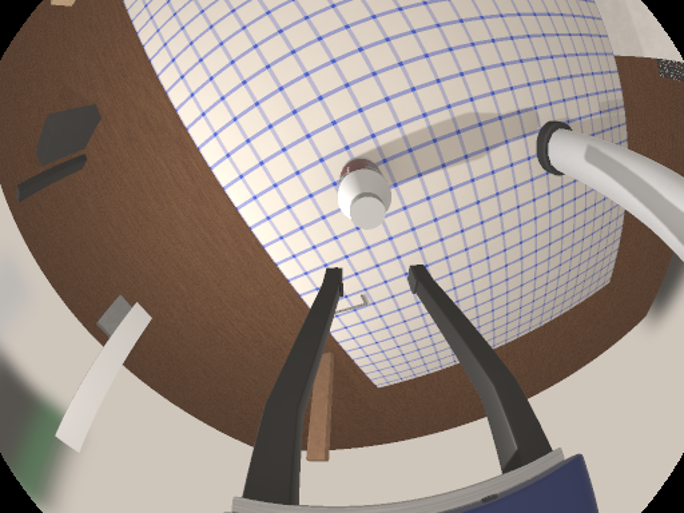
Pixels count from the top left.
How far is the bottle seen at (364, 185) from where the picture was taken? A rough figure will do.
approx. 0.2 metres
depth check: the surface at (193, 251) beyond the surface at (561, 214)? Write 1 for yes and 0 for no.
1
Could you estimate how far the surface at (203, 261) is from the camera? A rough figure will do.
approx. 1.4 metres
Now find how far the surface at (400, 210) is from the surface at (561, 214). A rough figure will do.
approx. 0.3 metres
